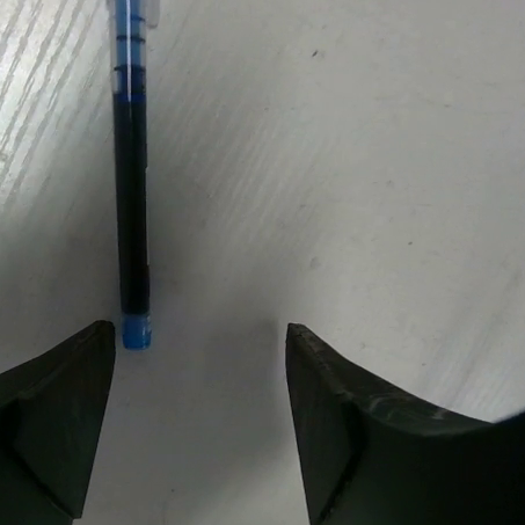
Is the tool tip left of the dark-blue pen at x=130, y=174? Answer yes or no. no
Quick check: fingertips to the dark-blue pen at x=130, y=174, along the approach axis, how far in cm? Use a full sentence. Looking down the gripper's axis, the fingertips are behind the dark-blue pen at x=130, y=174 by 3.1 centimetres.
